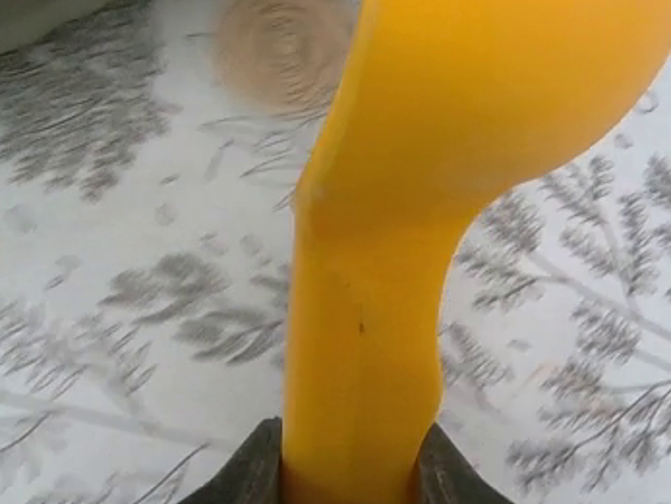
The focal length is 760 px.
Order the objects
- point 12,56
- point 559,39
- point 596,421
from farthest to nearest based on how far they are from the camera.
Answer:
point 12,56, point 596,421, point 559,39

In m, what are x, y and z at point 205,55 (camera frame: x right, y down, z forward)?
(-0.035, -0.053, 0.214)

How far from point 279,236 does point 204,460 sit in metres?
0.06

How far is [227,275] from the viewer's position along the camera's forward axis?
0.21 meters

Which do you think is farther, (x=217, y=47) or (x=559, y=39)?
(x=217, y=47)

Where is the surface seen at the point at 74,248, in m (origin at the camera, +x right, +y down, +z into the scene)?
(-0.071, -0.001, 0.210)

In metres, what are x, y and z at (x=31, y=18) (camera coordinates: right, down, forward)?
(-0.070, -0.053, 0.183)

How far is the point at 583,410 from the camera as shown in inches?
7.66

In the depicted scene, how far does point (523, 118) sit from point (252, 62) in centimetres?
13.7

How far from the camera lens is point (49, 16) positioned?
18.9 cm

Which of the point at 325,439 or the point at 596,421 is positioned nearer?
the point at 325,439

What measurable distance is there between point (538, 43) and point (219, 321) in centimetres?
13.9

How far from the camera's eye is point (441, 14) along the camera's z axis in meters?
0.08

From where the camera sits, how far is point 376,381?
109mm

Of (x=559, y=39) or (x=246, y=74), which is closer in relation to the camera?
(x=559, y=39)

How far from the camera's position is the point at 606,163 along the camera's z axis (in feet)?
0.66

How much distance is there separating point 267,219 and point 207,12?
2.31 inches

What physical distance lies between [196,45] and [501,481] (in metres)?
0.14

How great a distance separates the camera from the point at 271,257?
0.21 meters

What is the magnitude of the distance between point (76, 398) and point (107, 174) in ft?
0.20

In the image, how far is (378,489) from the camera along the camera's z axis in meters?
0.11

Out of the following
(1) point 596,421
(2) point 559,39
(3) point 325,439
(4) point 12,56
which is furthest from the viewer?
(4) point 12,56

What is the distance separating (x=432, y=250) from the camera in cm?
10.5
